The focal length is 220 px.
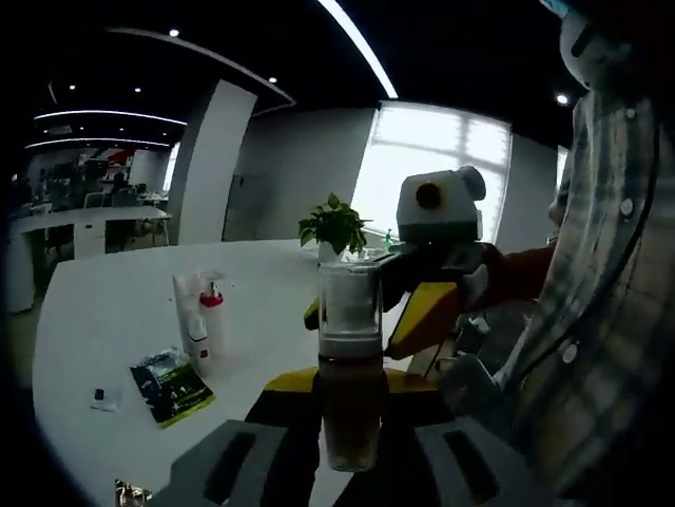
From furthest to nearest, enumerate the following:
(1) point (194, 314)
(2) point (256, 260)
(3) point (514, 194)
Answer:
(3) point (514, 194)
(2) point (256, 260)
(1) point (194, 314)

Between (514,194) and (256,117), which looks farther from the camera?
(256,117)

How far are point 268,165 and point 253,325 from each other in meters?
3.233

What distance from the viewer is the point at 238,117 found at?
85.84 inches

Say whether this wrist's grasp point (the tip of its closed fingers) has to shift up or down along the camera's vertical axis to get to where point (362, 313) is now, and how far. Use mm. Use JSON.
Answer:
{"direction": "up", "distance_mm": 31}

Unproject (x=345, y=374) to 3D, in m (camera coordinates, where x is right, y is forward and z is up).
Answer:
(-0.001, 0.092, -0.049)

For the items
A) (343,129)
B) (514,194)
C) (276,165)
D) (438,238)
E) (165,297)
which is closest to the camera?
(438,238)

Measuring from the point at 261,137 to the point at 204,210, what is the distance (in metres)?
1.664

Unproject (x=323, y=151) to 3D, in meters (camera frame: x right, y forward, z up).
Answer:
(-0.328, 2.751, 1.568)

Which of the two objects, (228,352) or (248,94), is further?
(248,94)

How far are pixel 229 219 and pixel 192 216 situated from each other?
1.238m

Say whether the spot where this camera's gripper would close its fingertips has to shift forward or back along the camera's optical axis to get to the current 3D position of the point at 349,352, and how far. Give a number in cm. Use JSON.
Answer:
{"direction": "back", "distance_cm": 3.3}

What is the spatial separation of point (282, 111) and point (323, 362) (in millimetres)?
3961

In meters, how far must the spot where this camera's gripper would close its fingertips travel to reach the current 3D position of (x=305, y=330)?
0.450

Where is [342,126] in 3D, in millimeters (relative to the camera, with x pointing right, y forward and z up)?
(-69, 2616, 1914)

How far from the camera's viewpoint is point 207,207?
235.7 cm

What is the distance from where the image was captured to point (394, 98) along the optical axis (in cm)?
227.8

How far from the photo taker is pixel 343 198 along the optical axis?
2735 millimetres

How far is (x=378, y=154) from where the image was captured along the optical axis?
2514mm

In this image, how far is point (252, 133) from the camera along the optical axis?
3.127 m

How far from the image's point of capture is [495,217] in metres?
2.106

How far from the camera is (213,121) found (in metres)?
1.902

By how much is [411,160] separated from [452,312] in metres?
2.709

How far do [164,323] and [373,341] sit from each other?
527 millimetres

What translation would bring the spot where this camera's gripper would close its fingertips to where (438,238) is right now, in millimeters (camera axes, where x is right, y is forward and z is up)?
(81, 55, 75)

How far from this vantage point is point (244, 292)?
0.656 metres

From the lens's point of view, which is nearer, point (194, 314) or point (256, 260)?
point (194, 314)
